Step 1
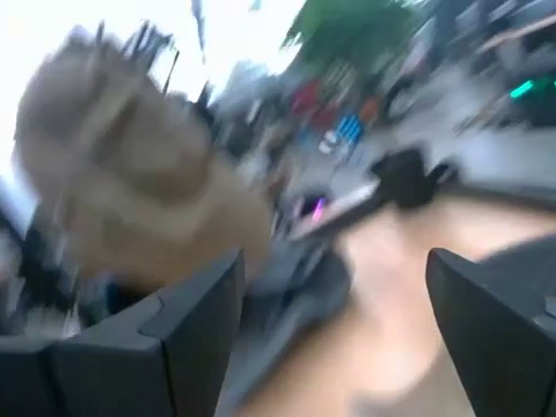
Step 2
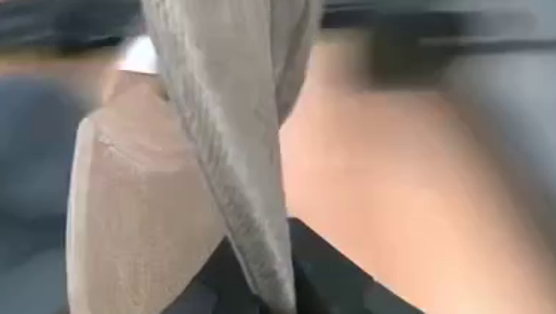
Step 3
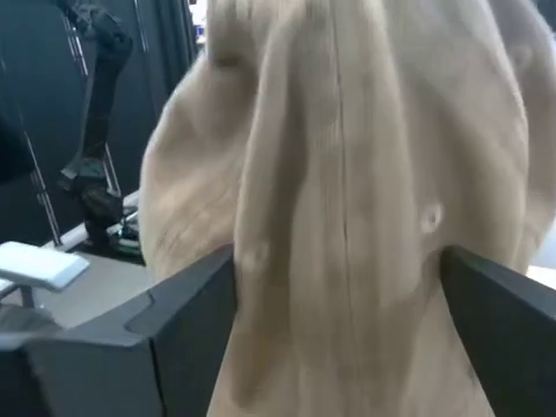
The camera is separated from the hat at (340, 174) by 95 millimetres.
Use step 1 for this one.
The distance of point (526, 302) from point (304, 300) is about 416 millimetres.
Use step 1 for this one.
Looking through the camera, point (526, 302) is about 69 millimetres away.
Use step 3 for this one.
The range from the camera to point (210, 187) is 117 millimetres.
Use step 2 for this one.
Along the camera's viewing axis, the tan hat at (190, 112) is 74 millimetres out.
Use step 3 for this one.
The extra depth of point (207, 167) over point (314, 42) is 29 millimetres.
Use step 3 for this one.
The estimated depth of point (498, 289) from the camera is 76 millimetres.
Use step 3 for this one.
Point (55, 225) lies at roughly 2619 millimetres from the camera.
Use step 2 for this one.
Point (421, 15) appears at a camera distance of 405 millimetres.
